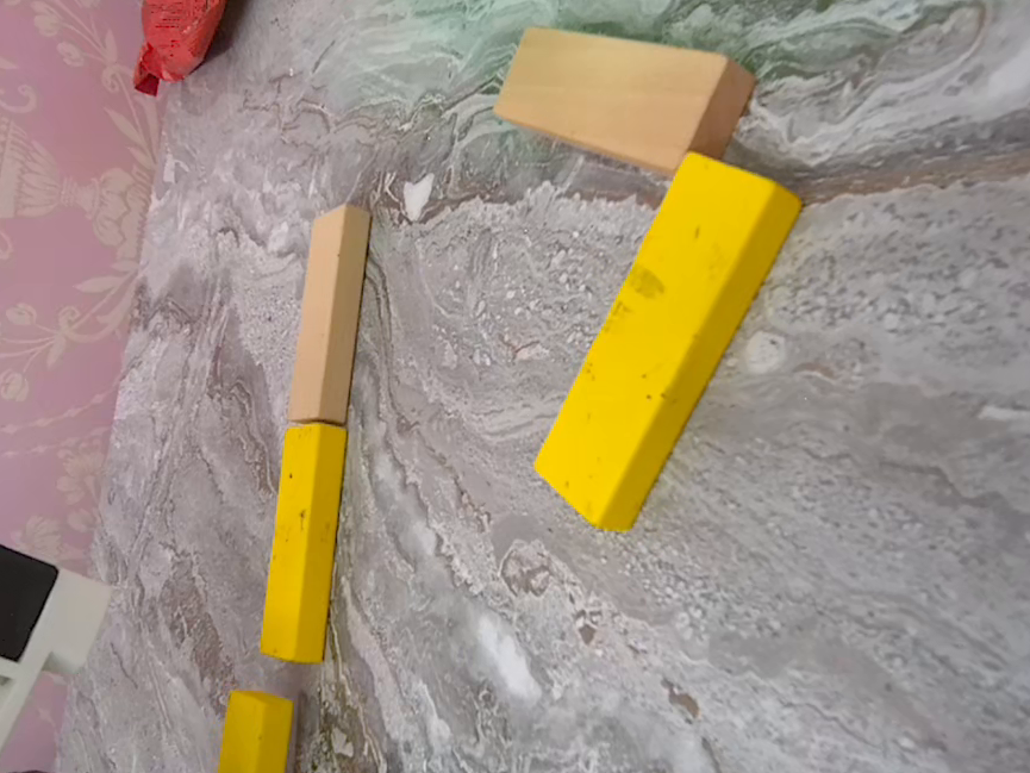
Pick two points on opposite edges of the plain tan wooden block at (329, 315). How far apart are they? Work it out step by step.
Actual span: about 9.0 cm
Opposite edges: (316, 423), (344, 206)
Span in the image = sqrt((344 - 316)^2 + (423 - 206)^2) = 219 px
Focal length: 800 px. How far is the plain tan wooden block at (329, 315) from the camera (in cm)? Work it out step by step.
Depth = focal length * actual span / span in the image = 800 * 9.0 / 219 = 32.9 cm
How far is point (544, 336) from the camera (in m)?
0.26
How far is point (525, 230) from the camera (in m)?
0.28
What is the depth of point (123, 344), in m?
0.69
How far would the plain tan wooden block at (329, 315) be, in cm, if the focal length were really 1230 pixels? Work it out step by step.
Depth = focal length * actual span / span in the image = 1230 * 9.0 / 219 = 50.5 cm
